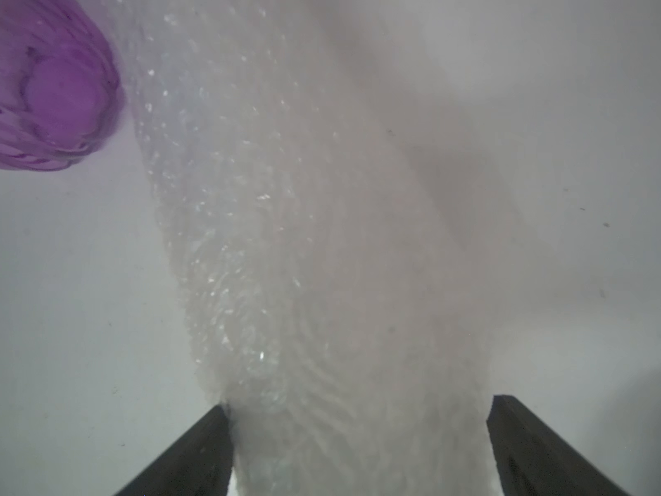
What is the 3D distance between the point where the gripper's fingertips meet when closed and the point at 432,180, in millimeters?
120

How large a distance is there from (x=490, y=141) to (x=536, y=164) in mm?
26

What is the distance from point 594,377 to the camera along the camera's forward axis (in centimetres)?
13.7

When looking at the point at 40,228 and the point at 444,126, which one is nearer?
the point at 444,126

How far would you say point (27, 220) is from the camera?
0.187m

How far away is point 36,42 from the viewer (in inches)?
5.34

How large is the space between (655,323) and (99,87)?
318mm

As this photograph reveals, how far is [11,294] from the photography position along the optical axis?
0.186 m

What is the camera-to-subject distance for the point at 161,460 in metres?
0.066

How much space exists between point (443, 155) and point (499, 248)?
5.6cm

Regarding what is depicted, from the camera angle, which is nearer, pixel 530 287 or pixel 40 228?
pixel 530 287

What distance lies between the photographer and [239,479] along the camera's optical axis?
0.102m

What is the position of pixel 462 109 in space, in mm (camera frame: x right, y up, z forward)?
(73, 72, 154)

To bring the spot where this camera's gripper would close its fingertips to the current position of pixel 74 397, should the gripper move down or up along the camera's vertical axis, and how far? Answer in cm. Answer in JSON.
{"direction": "down", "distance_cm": 3.5}

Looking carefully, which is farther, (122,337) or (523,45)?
(122,337)

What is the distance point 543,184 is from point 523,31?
8.0 cm

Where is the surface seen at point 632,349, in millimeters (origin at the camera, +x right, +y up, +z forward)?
(154, -48, 135)

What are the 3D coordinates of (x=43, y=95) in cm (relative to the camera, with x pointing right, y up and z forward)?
(-14.7, 7.3, 14.8)

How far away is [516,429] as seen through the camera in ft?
0.241

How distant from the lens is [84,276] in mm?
179

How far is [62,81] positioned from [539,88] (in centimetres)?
25.2

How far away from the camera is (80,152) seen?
6.91 inches

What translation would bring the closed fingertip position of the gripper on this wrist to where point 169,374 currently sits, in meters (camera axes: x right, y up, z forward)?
(-0.101, -0.019, 0.075)

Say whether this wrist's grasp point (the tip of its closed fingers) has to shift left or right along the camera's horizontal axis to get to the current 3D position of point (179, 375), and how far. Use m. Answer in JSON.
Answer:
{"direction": "left", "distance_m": 0.094}

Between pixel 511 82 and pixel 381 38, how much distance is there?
0.248 feet
